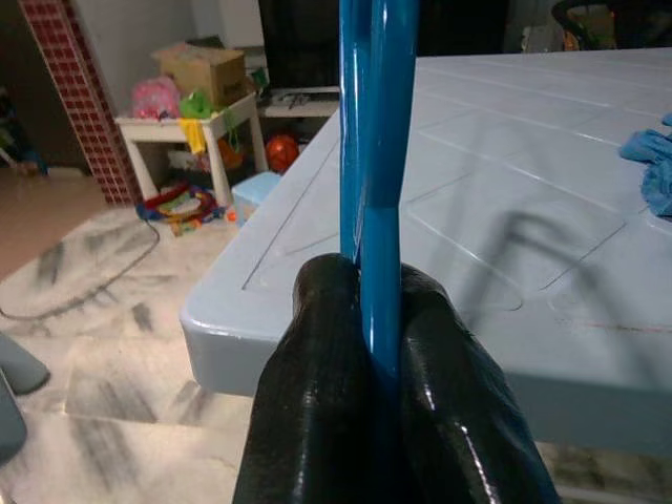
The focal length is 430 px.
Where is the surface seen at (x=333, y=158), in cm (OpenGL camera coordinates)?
(-0.7, 7.8, -36.8)

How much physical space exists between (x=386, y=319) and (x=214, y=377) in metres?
0.156

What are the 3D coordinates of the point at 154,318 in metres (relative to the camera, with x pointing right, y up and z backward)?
(-0.574, -0.214, -1.318)

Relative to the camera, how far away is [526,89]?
0.553 metres

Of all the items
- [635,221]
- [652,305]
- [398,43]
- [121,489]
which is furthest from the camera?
[121,489]

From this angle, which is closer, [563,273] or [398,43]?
[398,43]

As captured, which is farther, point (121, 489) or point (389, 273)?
point (121, 489)

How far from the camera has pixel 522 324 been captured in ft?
0.608

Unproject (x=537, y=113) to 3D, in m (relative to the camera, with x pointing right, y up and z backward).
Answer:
(0.211, 0.146, -0.461)

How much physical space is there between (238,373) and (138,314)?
129.8 cm

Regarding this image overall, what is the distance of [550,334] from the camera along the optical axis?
7.09 inches

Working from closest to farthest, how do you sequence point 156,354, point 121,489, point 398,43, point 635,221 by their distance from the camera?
point 398,43 < point 635,221 < point 121,489 < point 156,354

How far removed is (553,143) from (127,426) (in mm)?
1067

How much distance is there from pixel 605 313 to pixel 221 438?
3.133 feet

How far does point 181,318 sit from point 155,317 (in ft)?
4.088

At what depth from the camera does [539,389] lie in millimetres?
162

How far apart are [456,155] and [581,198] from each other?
0.364 feet

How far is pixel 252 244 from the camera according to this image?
0.816 ft

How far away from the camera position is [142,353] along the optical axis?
1.201m

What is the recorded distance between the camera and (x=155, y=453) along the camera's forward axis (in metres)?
0.947

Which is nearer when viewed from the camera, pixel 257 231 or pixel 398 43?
pixel 398 43

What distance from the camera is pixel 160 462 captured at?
92.8 cm

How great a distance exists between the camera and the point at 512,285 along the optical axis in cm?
21.0
